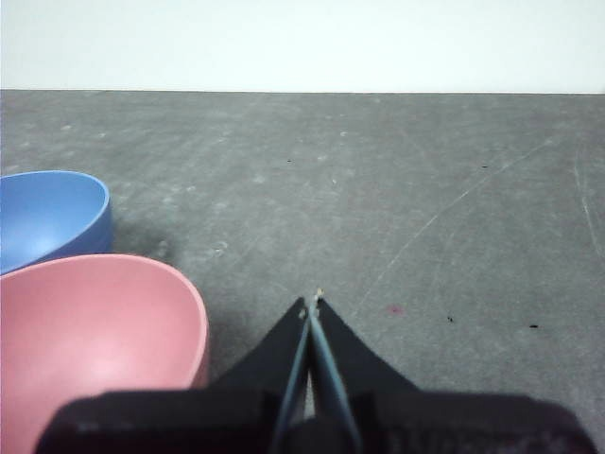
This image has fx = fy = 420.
<question>What depth would a depth sensor at the camera report for the point at (221, 180)?</question>
<answer>48.5 cm.</answer>
<question>Estimate the camera's range to the point at (297, 219).</question>
<answer>40.8 cm.</answer>
<question>Determine whether the point at (346, 99) is positioned at a distance of less than 100 cm from the camera.</question>
<answer>Yes.</answer>
<question>how about the point at (571, 392), is it farther than 30 cm from the camera</question>
<answer>No.</answer>
